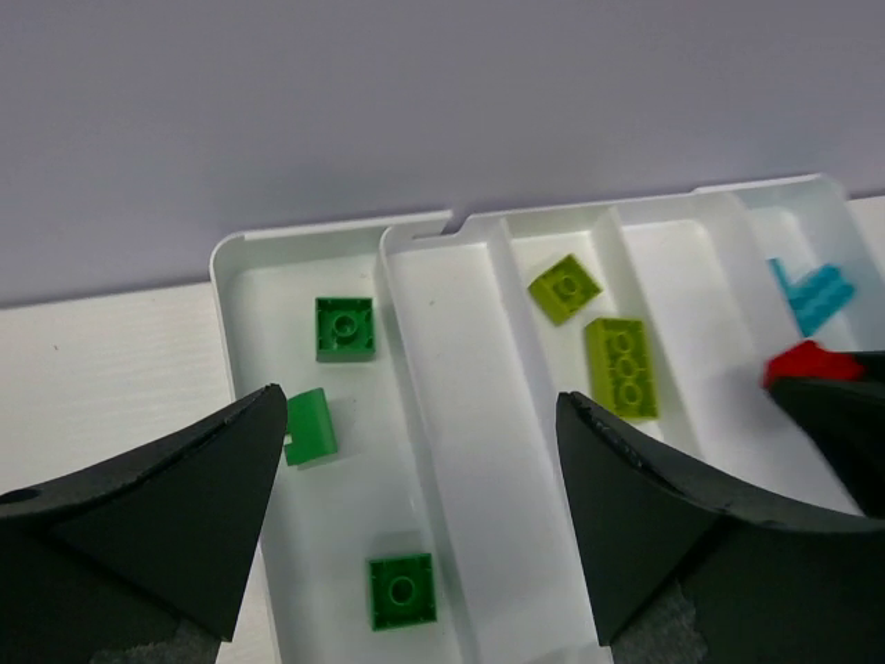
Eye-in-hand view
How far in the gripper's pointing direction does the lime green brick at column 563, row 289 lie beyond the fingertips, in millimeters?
158 mm forward.
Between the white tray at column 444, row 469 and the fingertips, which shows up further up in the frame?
The fingertips are further up in the frame.
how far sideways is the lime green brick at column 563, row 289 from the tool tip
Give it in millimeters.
About 81 mm right.
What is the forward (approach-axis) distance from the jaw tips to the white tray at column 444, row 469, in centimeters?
Approx. 5.5 cm.
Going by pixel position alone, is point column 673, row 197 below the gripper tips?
No.
